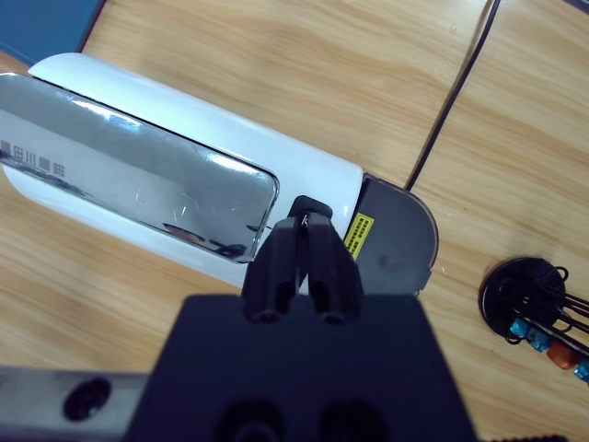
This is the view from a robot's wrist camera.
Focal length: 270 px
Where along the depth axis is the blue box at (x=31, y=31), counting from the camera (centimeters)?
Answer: 33.7
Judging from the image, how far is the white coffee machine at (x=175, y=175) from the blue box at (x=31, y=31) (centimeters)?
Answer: 43.1
